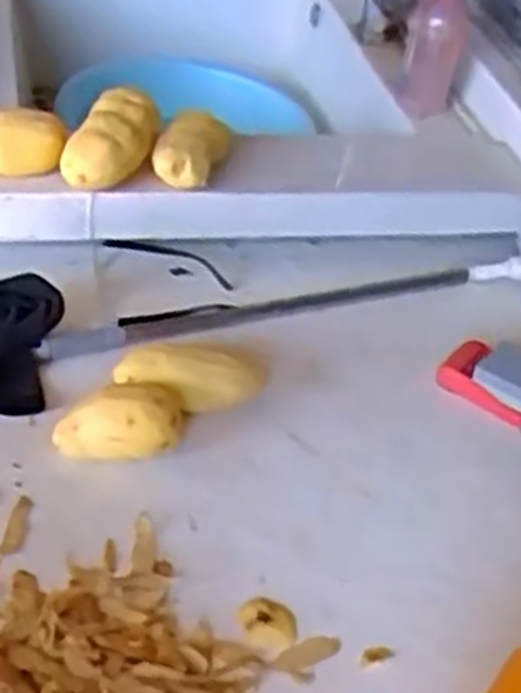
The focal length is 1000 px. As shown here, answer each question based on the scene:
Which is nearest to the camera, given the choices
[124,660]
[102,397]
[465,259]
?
[124,660]

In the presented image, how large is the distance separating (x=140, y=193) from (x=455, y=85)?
1.567 feet

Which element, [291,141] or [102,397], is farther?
[291,141]

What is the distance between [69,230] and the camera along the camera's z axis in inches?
38.18

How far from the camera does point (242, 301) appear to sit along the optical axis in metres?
0.970

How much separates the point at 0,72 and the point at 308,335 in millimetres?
558

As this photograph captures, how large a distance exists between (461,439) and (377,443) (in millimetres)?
72

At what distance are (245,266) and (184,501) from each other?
34.8 centimetres

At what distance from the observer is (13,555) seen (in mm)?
705

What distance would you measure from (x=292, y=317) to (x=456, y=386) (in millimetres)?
163

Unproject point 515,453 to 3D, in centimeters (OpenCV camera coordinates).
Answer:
(21.4, 9.1, 86.0)

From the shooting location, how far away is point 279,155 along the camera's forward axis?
3.548ft

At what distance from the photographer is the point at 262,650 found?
666mm

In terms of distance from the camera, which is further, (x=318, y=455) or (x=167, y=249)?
(x=167, y=249)

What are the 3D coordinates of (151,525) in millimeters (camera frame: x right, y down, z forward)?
(-81, 133, 734)

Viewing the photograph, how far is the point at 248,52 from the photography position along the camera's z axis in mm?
1576

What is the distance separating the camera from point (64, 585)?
2.264 ft

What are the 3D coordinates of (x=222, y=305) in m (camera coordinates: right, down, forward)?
(-0.037, -0.038, 0.968)

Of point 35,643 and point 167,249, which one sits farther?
point 167,249

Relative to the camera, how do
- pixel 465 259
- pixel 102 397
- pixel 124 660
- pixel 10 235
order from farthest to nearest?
pixel 465 259
pixel 10 235
pixel 102 397
pixel 124 660

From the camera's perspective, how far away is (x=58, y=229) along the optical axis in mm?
968

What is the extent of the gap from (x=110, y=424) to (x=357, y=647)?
9.80 inches

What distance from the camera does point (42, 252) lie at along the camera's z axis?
3.189ft
